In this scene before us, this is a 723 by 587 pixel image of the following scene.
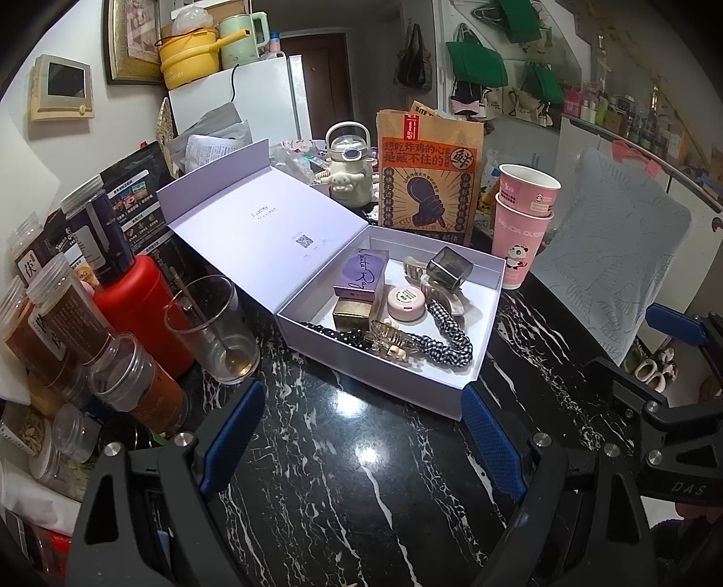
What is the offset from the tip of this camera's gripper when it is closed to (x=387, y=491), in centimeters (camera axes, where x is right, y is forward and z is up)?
(2.5, 7.9, -13.4)

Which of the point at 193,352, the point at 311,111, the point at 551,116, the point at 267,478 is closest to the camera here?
the point at 267,478

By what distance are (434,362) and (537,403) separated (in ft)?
0.439

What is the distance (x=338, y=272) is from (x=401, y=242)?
0.111 m

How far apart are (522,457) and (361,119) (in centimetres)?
391.1

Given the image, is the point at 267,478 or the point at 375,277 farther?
the point at 375,277

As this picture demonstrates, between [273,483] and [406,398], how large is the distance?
0.161 metres

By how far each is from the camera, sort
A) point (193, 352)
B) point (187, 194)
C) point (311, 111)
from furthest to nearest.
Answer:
point (311, 111), point (187, 194), point (193, 352)

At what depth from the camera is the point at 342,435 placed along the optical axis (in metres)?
0.255

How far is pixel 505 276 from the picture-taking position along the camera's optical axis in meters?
0.368

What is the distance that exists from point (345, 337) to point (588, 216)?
2.753 ft

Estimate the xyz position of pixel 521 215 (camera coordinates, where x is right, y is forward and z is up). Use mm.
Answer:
(200, 289, 112)

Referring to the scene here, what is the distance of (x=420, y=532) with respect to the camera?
17.8cm

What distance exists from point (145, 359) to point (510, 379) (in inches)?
15.81

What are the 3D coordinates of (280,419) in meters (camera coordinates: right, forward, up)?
(-0.085, 0.270, -0.122)

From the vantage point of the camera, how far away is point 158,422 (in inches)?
8.91

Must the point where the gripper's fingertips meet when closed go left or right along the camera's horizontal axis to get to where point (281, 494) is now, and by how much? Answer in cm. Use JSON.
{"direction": "left", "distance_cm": 7.4}

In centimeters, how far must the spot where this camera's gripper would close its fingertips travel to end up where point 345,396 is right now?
16.9

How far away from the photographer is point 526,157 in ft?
5.657

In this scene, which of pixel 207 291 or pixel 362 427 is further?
pixel 207 291

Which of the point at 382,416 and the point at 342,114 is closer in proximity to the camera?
the point at 382,416

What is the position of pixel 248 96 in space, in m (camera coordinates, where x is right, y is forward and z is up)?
(-0.399, 0.723, 0.749)

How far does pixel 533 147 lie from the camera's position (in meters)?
1.619

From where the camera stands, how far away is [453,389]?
0.223 m

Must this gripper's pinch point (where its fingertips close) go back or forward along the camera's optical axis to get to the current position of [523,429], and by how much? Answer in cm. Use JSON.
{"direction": "back", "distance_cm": 5.6}

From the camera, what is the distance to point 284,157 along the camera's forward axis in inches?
19.25

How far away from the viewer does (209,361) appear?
0.260 metres
